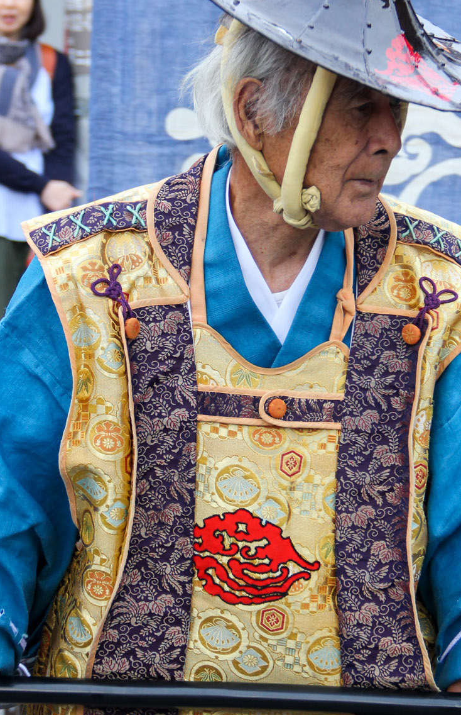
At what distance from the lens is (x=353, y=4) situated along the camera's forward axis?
1.62 meters

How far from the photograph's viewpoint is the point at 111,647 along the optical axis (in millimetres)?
1761

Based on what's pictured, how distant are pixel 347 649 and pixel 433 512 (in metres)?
0.21

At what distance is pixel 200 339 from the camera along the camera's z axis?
1761mm

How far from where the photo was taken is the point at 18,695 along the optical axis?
1.67 metres

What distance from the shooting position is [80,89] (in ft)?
17.5

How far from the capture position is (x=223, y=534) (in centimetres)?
174

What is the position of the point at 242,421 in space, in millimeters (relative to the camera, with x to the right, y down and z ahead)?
(15, 79, 1740)

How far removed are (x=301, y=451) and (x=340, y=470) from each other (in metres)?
0.05

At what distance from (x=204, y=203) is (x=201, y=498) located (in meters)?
0.39

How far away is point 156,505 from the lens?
174 centimetres

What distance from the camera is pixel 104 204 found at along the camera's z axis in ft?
5.98

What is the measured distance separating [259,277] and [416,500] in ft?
1.15

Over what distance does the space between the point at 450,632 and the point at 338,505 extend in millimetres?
241

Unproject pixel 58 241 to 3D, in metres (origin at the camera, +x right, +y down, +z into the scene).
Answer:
(-0.22, -0.15, 1.78)

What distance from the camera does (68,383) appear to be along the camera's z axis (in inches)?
69.5

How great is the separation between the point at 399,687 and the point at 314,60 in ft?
2.54

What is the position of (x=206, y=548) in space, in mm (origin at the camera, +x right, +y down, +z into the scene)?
(-29, 239, 1748)
